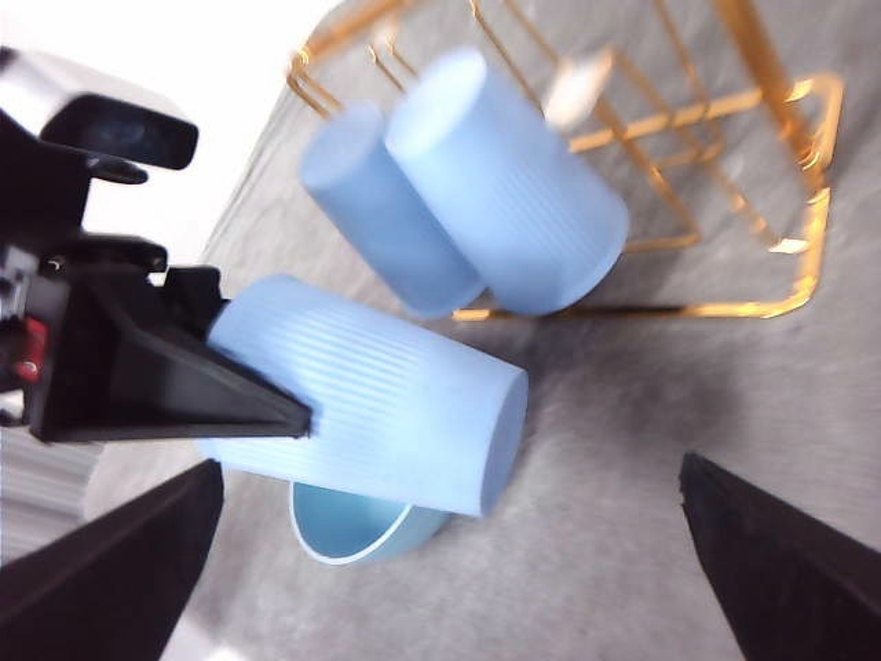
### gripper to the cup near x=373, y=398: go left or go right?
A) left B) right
A) left

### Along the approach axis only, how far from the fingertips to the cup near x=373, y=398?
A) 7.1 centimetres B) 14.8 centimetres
A) 7.1 centimetres

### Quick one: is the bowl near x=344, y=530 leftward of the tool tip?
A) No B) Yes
B) Yes

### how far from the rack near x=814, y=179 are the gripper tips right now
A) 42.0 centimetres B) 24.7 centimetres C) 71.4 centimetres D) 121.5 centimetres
B) 24.7 centimetres

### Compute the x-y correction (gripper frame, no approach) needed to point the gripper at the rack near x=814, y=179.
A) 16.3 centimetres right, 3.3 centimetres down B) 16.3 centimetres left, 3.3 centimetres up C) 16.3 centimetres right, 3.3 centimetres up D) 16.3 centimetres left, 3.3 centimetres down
C) 16.3 centimetres right, 3.3 centimetres up

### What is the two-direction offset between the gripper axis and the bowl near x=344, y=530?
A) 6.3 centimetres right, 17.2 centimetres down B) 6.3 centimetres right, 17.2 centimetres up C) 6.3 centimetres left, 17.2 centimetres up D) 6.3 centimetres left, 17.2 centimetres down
D) 6.3 centimetres left, 17.2 centimetres down

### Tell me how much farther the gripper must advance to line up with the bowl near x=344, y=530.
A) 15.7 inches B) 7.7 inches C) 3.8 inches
B) 7.7 inches

